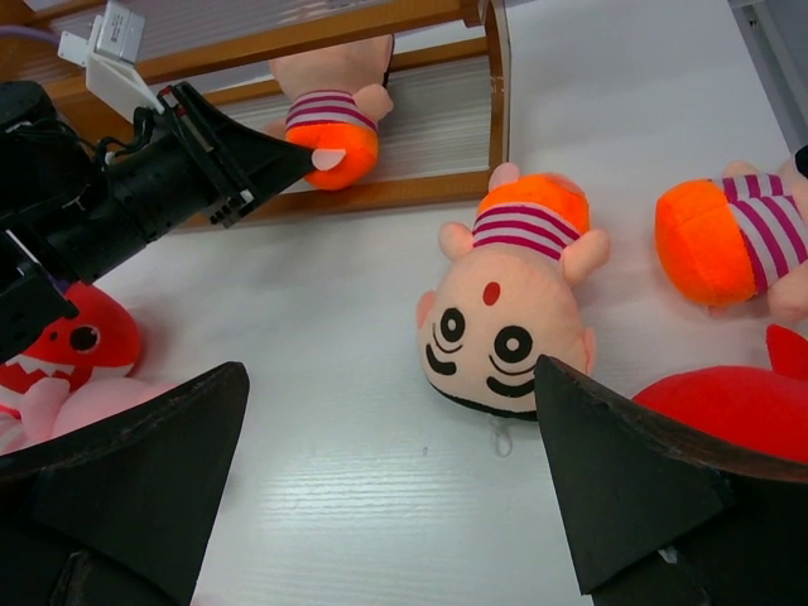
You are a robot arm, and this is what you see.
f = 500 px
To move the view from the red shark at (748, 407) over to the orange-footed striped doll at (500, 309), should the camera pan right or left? left
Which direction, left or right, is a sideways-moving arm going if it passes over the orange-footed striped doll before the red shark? right
